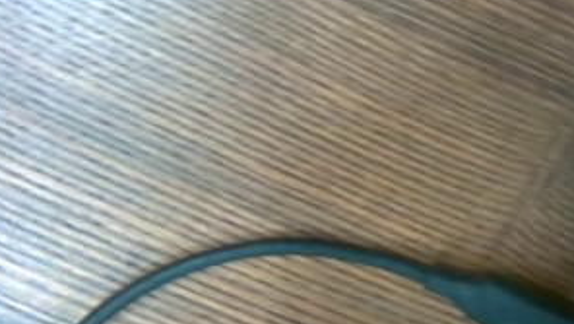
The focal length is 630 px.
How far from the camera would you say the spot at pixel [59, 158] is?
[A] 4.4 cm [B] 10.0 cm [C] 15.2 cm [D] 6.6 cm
[C] 15.2 cm
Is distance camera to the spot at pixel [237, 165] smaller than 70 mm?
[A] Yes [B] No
[B] No
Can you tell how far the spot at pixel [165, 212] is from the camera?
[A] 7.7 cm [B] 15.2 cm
[B] 15.2 cm
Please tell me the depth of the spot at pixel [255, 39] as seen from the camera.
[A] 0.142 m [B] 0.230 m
[A] 0.142 m
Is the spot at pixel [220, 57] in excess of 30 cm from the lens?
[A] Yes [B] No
[B] No
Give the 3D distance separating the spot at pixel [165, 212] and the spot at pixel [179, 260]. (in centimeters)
1.2 cm
